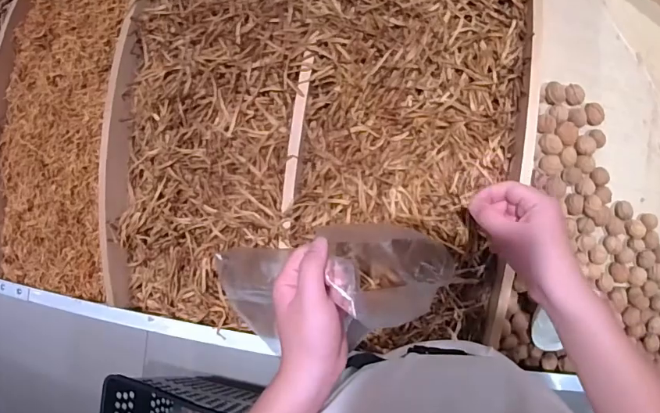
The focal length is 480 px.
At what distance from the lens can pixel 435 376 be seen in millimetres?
411

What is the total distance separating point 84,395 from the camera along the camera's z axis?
5.312 ft

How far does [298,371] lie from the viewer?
401 mm

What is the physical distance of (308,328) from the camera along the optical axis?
0.40 m

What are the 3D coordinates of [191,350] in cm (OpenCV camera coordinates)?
(-43.5, 42.8, 138.7)

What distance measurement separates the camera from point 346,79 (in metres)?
0.60

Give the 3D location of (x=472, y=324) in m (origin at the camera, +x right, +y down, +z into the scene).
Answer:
(0.204, 0.169, 0.654)

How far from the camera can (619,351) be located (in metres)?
0.38

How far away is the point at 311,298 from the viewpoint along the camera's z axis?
402 millimetres

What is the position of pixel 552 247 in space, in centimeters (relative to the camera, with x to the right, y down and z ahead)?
(21.3, 3.7, 42.5)

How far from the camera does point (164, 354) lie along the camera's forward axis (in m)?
1.46

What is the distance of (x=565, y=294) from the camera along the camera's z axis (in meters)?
0.41
